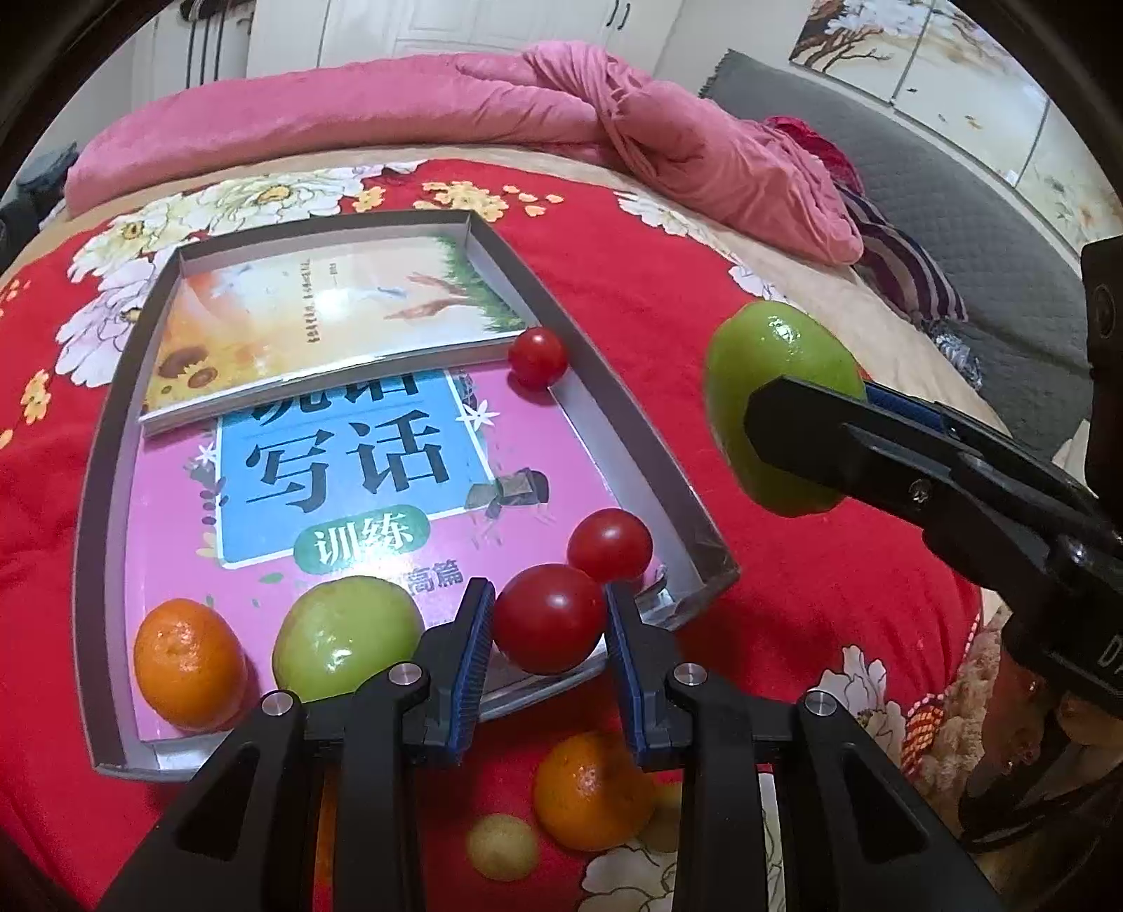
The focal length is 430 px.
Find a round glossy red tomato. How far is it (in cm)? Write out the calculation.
Position in the image: (547, 621)
Opposite edges: (509, 658), (589, 577)
Apparent size = √((589 − 509)² + (658 − 577)²) = 114 px
True size ≈ 2.9 cm
Depth = focal length × true size ÷ apparent size = 430 × 2.9 ÷ 114 = 10.9 cm
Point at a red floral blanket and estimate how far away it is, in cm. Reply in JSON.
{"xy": [840, 600], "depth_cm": 18.2}
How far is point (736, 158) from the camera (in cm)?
45.0
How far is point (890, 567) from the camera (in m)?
0.21
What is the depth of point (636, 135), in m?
0.49
